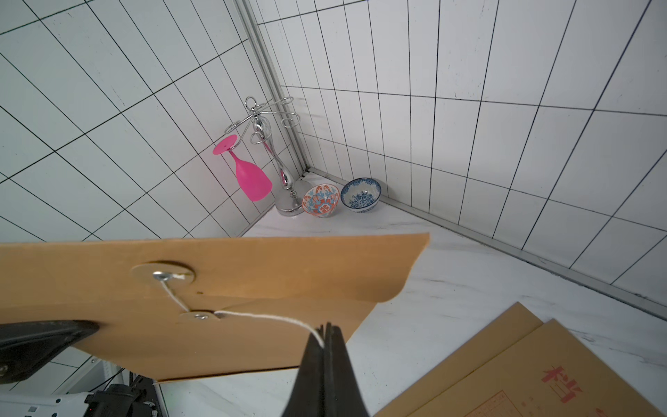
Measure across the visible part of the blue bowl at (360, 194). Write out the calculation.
Real size ≈ 11.9 cm
Opposite edges: (340, 195), (380, 195)
Apparent size = 380 − 340 = 40 px
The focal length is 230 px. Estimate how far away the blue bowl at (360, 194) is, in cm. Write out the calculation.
Depth = focal length × real size / apparent size = 230 × 11.9 / 40 = 68.4 cm
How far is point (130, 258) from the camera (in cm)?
9.9
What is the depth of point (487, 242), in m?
0.54
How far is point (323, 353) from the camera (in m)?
0.08
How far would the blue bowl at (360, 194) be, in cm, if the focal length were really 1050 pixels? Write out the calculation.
Depth = focal length × real size / apparent size = 1050 × 11.9 / 40 = 312.4 cm
